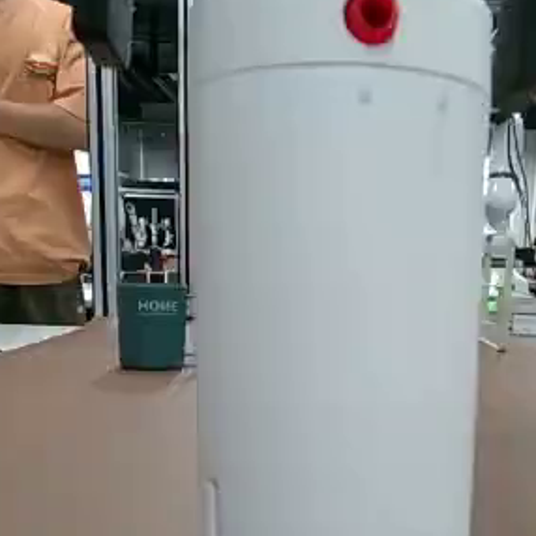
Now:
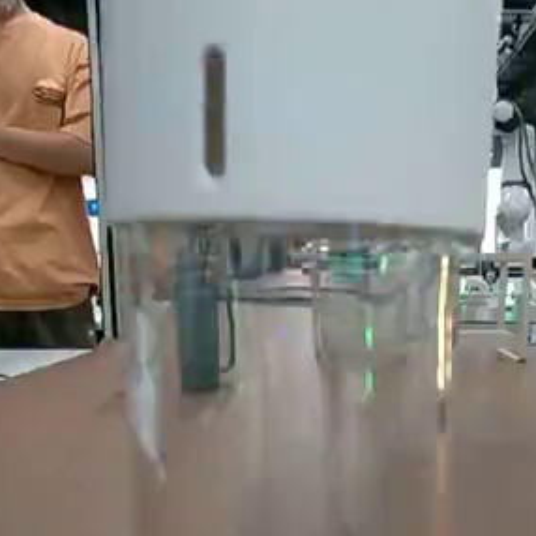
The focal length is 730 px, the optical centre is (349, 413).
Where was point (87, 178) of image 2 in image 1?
[79, 154]
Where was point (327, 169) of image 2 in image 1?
[341, 208]
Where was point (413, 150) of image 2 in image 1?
[404, 195]
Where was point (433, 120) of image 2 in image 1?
[420, 173]
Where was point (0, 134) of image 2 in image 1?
out of view
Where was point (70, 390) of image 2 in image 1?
[64, 366]
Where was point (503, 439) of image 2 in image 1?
[479, 423]
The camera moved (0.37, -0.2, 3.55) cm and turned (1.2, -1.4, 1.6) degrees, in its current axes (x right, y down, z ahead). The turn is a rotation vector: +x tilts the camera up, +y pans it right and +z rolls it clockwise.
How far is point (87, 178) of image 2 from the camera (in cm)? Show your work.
In image 1: (79, 154)
Lens distortion: small
With the camera's turn undone = (79, 154) rotated by (-1.2, 1.4, -1.6) degrees = (94, 181)
Parallax in x = 94 - 87 = 7 px, too small to triangulate
Depth ≈ 162.8 cm
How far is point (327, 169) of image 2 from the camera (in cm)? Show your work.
In image 1: (341, 208)
Lens distortion: small
With the camera's turn undone = (341, 208) rotated by (-1.2, 1.4, -1.6) degrees = (353, 224)
Parallax in y = 224 - 169 = 55 px
Pixels from centre = 224 - 413 = -189 px
Depth = (focal length × move down - pixels from centre × move ahead) / parallax = (730 × (-0.2) - (-189) × 3.55) / 55 = (-146 - (-670.95)) / 55 = 524.95 / 55 = 9.5 cm
